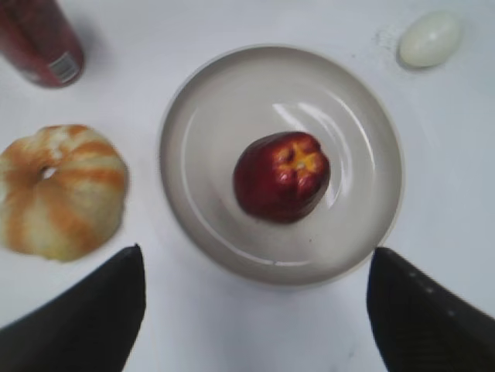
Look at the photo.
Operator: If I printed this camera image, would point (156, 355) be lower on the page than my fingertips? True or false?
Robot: true
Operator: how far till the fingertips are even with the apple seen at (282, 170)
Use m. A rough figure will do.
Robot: ~0.15 m
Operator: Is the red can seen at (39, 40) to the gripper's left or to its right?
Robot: left
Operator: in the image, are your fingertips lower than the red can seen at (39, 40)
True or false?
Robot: true
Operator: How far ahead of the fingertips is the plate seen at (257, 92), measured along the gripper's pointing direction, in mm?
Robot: ~240 mm
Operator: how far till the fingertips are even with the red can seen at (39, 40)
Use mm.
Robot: ~187 mm
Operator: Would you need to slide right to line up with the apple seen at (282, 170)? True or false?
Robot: true
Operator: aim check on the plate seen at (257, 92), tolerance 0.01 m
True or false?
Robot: false
